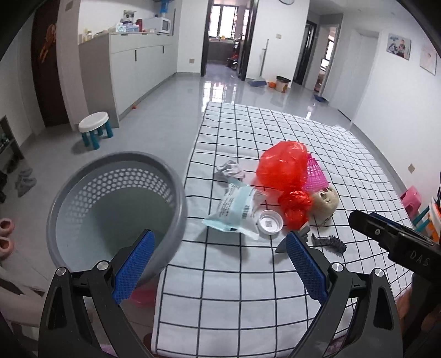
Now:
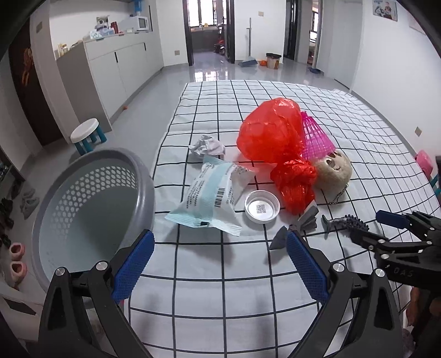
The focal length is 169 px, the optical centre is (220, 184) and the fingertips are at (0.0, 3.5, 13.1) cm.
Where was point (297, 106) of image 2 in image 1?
[305, 149]
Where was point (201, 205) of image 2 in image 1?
[231, 216]
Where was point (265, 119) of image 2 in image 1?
[280, 157]
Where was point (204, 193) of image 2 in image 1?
[234, 208]
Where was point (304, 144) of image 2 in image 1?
[306, 180]
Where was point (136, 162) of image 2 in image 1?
[173, 173]
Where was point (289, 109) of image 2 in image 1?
[299, 152]
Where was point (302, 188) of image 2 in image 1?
[300, 212]
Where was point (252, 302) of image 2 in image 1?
[260, 290]
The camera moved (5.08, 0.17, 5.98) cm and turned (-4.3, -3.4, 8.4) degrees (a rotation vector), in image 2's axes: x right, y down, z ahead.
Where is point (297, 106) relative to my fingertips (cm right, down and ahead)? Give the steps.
Match in image 1: (305, 149)
Lens distortion: significant, but it mostly cancels in the depth
With the camera's turn undone = (305, 149) rotated by (4.3, 3.4, -8.4) degrees = (313, 121)
Disparity in x = 313 - 297 = 16 px
Pixels from centre = 313 - 220 = 93 px
Depth = (focal length * move right - pixels from centre * move ahead) / disparity = (169 * 5.08 - 93 * 5.98) / 16 = (858.52 - 556.14) / 16 = 302.38 / 16 = 18.9 cm
Right of the camera ≈ 10.0 cm
Down from the camera ≈ -10.2 cm
From the fingertips = (right, down, depth) - fingertips = (10.0, -10.2, 18.9) - (0.0, 3.5, 13.1) = (10.0, -13.7, 5.8) cm
Would closing now pinch that exact spot? no
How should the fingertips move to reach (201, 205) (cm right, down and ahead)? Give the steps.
Match in image 1: (231, 216)
Lens distortion: small
With the camera's turn undone = (231, 216) rotated by (4.3, 3.4, -8.4) degrees = (245, 201)
Disparity in x = 245 - 201 = 44 px
Pixels from centre = 245 - 220 = 25 px
Depth = (focal length * move right - pixels from centre * move ahead) / disparity = (169 * 5.08 - 25 * 5.98) / 44 = (858.52 - 149.5) / 44 = 709.02 / 44 = 16.1 cm
Right of the camera = (x - centre x) * depth / focal length = (201 - 220) * 16.1 / 169 = -1.8 cm
Down from the camera = (y - centre y) * depth / focal length = (205 - 184) * 16.1 / 169 = 2.0 cm
From the fingertips = (right, down, depth) - fingertips = (-1.8, 2.0, 16.1) - (0.0, 3.5, 13.1) = (-1.8, -1.5, 3.0) cm
Would closing now pinch that exact spot? no
